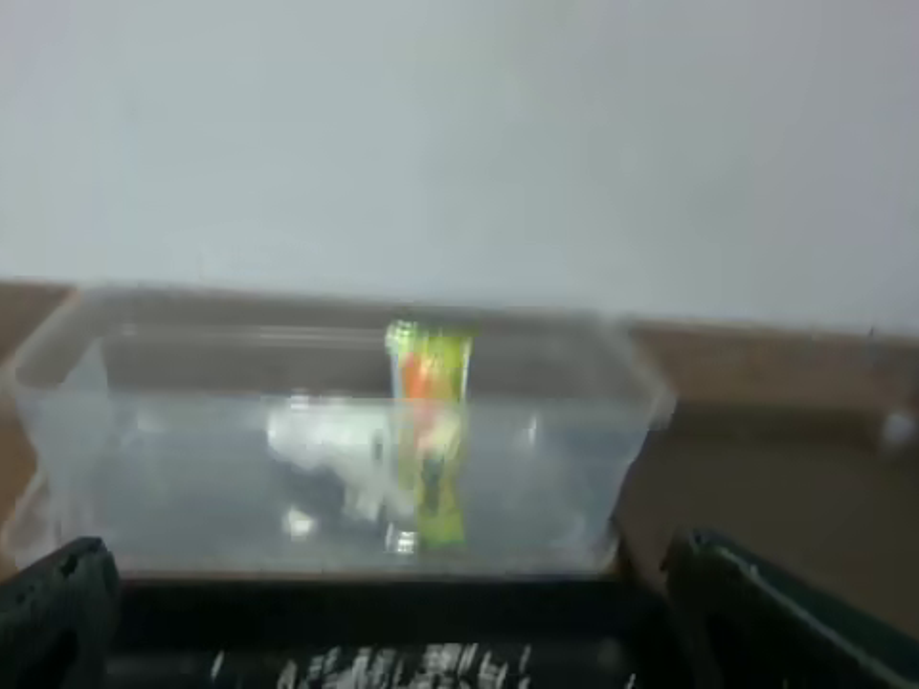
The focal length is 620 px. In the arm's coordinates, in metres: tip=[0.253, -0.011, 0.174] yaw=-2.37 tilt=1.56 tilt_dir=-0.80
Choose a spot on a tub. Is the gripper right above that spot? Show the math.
Tub: at (154, 422)
Spot straight below the gripper: below the image
Offset right in the image ≈ -0.095 m
Offset up in the image ≈ 0.163 m
Image right, in the arm's axes = (cos(yaw), sin(yaw)) = (cos(-2.37), sin(-2.37)) = (-0.717, -0.697)
Image up, in the arm's axes = (-sin(yaw), cos(yaw)) = (0.697, -0.717)
Move = offset right × image right + offset up × image up = -0.095 × (-0.717, -0.697) + 0.163 × (0.697, -0.717) = (0.182, -0.051) m
Target = tip + move = (0.253, -0.011) + (0.182, -0.051) = (0.435, -0.062) m
Distance to move = √(0.182² + (-0.051)²) = 0.189 m
Lined up (within 0.02 m)? 0.189 ≥ 0.02, so no
